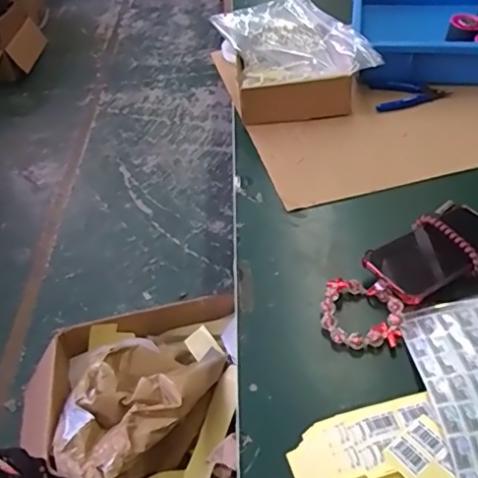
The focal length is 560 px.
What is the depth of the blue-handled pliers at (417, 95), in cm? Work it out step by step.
Edge pixels: (368, 85), (449, 93)
Physical span across the line of sight: about 13.1 cm
Span in the image = sqrt((449 - 368)^2 + (93 - 85)^2) = 81 px
Distance = focal length * physical span / span in the image = 560 * 13.1 / 81 = 90.6 cm
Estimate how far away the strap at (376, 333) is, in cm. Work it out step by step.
Edge pixels: (321, 307), (404, 307)
Physical span across the line of sight: about 8.8 cm
Span in the image = 404 - 321 = 83 px
Distance = focal length * physical span / span in the image = 560 * 8.8 / 83 = 59.4 cm
